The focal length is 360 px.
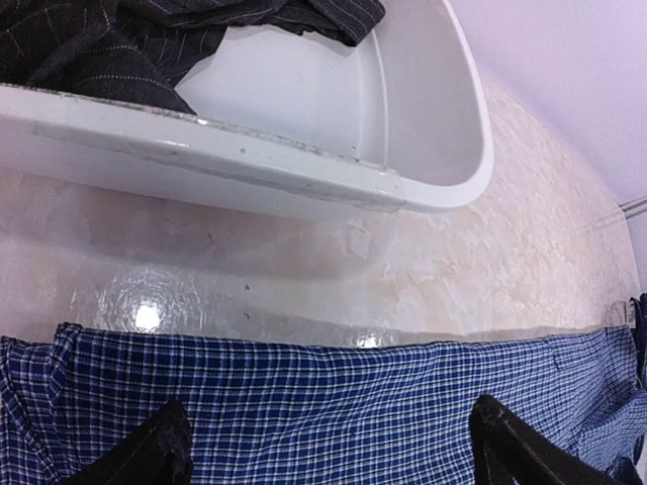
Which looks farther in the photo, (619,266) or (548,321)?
(619,266)

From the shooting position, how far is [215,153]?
3.18 inches

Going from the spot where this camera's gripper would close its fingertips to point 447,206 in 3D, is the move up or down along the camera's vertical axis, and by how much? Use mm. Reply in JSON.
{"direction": "up", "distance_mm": 63}

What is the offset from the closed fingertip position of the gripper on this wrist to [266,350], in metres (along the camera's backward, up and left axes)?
(-0.031, 0.012, 0.022)

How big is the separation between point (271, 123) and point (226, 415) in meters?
0.15

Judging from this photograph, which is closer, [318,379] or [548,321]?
[318,379]

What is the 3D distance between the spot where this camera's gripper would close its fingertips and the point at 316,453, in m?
0.06

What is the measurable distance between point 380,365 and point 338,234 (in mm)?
73

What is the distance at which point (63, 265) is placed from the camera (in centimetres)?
11.9

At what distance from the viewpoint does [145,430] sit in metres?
0.07

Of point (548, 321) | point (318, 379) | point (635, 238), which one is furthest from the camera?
point (635, 238)

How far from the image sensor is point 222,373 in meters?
0.12

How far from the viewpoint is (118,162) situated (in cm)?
9.4

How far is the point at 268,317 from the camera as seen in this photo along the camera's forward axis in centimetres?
15.9

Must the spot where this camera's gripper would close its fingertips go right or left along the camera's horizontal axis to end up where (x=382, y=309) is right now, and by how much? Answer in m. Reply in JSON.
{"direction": "right", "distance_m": 0.031}

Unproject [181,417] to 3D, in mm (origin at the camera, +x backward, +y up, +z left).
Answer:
(-91, -51, 42)

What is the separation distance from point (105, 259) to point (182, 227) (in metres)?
0.04

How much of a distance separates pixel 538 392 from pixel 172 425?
25.8 centimetres

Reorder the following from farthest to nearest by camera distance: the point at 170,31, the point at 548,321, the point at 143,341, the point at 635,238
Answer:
the point at 635,238
the point at 548,321
the point at 170,31
the point at 143,341

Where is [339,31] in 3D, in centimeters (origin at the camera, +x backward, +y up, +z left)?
(-23.0, 15.5, -1.1)

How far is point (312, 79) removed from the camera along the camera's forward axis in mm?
216

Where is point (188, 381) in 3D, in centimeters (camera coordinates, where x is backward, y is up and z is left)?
(-11.0, -4.7, 4.6)

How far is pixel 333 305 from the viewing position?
0.18 metres

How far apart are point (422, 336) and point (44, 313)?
19.3cm

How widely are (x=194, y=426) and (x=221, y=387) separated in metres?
0.02

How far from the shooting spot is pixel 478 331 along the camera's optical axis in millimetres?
227

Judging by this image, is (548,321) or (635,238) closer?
(548,321)
